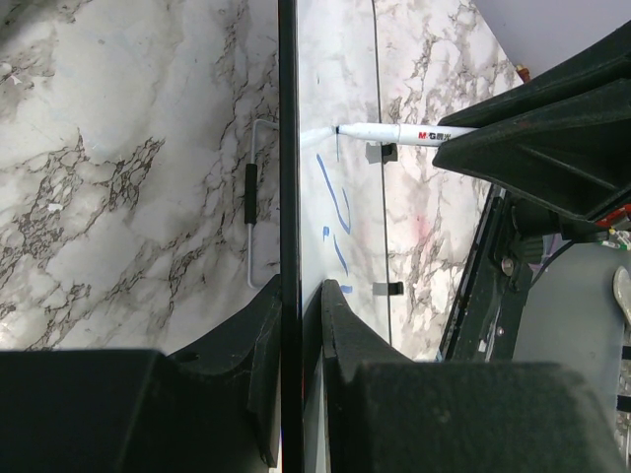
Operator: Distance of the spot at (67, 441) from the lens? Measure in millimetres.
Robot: 30
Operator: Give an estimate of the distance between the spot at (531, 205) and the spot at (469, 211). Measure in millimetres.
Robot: 108
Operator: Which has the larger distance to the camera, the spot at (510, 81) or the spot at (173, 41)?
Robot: spot at (510, 81)
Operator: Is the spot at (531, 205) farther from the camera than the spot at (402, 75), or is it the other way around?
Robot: spot at (531, 205)
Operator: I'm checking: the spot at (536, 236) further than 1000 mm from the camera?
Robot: no
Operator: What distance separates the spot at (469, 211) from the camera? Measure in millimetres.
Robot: 543
